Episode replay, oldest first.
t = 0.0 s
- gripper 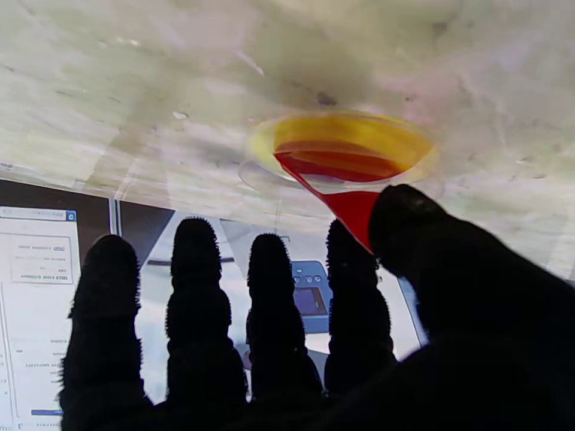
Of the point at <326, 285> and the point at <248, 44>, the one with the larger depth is the point at <326, 285>.
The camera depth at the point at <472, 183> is 6.2 inches.
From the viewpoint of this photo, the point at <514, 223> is 8.8 inches away.
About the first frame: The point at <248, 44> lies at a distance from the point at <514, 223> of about 8.7 inches.
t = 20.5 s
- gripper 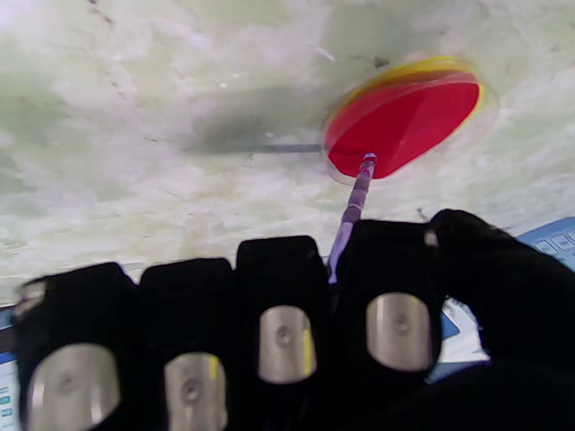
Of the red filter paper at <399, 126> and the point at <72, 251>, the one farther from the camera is the point at <72, 251>.
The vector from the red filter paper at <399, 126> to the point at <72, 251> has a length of 9.8 inches.
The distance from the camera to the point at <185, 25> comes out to 4.0 inches.
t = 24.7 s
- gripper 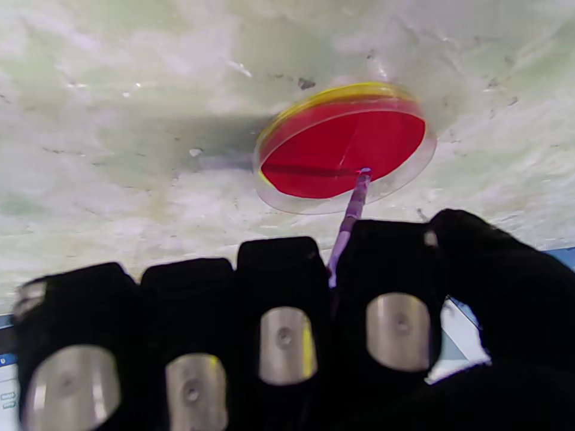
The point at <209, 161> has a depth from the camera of 6.1 inches.
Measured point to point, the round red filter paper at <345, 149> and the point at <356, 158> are 0.4 inches apart.
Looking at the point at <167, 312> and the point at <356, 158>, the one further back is the point at <356, 158>.
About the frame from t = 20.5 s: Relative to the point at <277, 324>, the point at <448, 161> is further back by 6.0 inches.
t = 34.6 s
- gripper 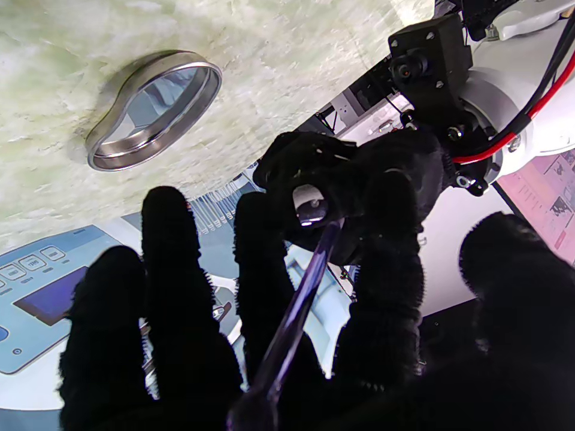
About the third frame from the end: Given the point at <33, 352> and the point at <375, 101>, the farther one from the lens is the point at <375, 101>.
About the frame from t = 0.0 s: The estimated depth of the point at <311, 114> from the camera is 4.4 inches.
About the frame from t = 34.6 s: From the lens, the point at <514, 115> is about 7.8 inches away.
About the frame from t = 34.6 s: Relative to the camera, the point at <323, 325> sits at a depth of 44.9 inches.
